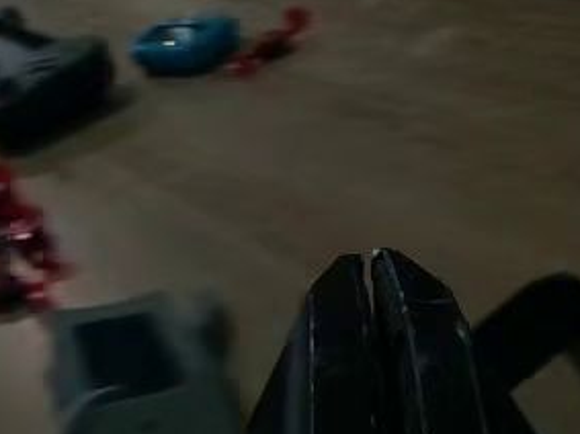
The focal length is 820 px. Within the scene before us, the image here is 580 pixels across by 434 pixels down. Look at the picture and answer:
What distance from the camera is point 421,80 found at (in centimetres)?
45.2

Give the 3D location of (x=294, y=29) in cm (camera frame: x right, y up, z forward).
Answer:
(0.3, 12.6, 54.5)

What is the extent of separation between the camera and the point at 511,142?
377mm

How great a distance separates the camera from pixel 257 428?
0.081 metres

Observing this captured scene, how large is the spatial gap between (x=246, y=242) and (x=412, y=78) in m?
0.151

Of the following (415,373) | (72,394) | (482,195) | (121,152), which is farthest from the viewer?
(121,152)

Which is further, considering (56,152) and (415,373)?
(56,152)

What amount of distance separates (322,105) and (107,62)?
16.7 cm

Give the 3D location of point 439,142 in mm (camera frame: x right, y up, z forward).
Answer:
(72, 37, 395)

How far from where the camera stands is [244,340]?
1.047ft

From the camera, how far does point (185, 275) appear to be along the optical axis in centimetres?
36.6

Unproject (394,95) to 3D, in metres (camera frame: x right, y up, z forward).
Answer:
(0.057, 0.067, 0.447)

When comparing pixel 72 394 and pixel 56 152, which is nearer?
pixel 72 394

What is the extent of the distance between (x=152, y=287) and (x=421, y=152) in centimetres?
14.1

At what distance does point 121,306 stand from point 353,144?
0.170 m

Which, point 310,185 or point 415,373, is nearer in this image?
point 415,373

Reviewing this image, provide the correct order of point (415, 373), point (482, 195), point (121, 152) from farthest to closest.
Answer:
point (121, 152) > point (482, 195) > point (415, 373)

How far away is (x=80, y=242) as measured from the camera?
1.367 ft

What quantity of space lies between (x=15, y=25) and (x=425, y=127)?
36.9cm

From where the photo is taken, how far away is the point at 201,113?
0.499m

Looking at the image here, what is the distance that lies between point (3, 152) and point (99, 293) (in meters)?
0.212

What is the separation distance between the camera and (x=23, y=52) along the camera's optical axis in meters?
0.593

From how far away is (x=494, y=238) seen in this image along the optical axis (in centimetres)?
32.6
